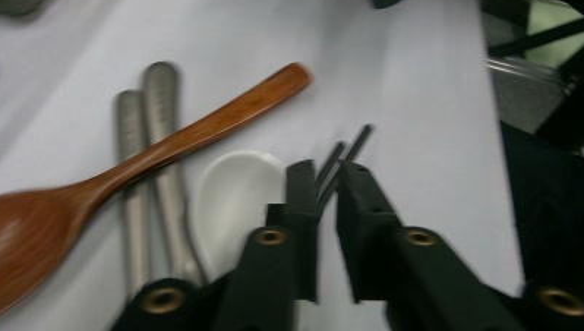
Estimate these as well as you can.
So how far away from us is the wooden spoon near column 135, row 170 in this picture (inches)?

Maybe 5.0 in.

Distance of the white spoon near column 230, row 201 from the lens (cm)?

The depth is 12.0 cm.

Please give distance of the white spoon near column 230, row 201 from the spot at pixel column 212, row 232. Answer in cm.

~1.5 cm

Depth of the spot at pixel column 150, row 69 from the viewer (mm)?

I'd say 159 mm.

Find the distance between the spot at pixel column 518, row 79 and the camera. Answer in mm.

It's 988 mm away.

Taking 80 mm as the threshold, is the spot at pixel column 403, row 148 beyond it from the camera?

Yes

